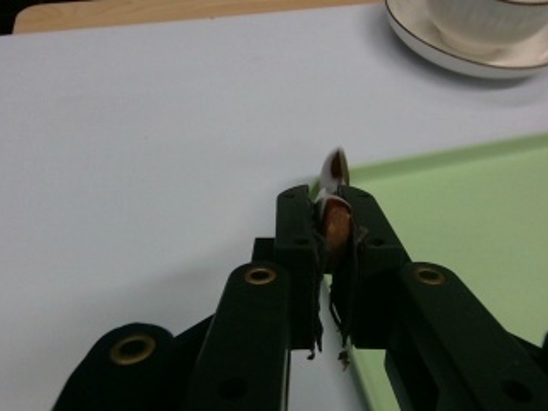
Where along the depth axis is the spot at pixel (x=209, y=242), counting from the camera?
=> about 9.1 inches
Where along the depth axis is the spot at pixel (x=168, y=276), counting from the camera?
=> about 8.6 inches
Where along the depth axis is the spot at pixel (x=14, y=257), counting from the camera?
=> about 8.7 inches
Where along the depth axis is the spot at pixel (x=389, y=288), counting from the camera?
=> about 3.1 inches
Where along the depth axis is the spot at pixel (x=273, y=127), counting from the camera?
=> about 11.5 inches
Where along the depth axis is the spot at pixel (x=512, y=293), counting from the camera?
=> about 8.4 inches
